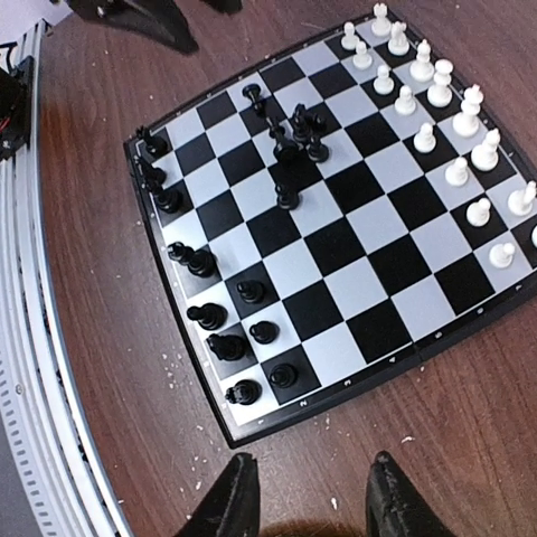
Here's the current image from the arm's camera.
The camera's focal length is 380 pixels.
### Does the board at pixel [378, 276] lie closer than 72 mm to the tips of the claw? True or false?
false

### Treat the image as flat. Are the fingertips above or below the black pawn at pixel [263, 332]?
below

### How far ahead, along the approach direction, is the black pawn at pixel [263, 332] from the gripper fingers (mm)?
143 mm

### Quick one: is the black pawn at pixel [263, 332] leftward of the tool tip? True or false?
true

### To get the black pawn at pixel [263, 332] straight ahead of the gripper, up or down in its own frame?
down

